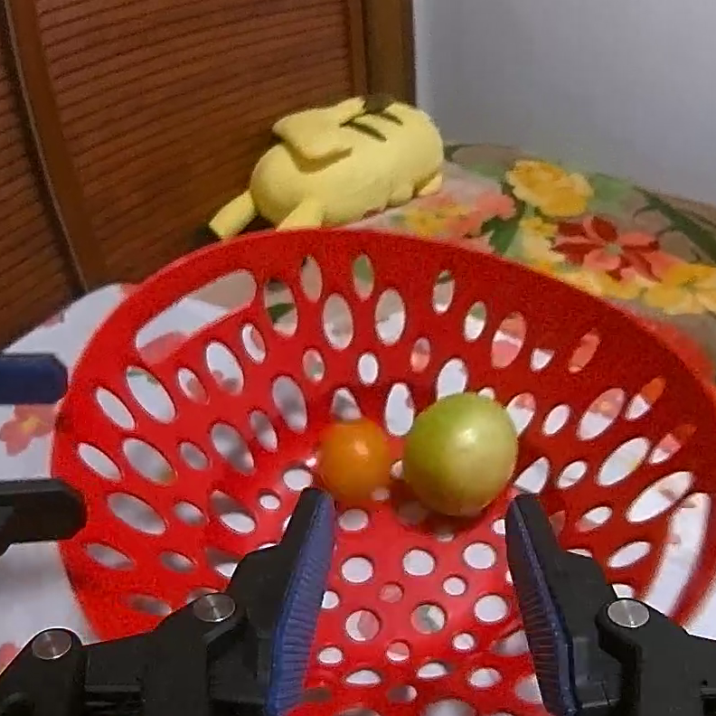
Relative to the green fruit near <460, 448>, does the yellow plush toy near <340, 163> belong to the foreground or the background of the shot?
1. the background
2. the foreground
1
Splitting the image with a vertical line between the yellow plush toy near <340, 163> and the green fruit near <460, 448>, is the yellow plush toy near <340, 163> in the left or right part?
1. right
2. left
2
Which way in the image should the green fruit near <460, 448> be dragged so it ends up nearer the yellow plush toy near <340, 163>, right or left?
1. left
2. right
1
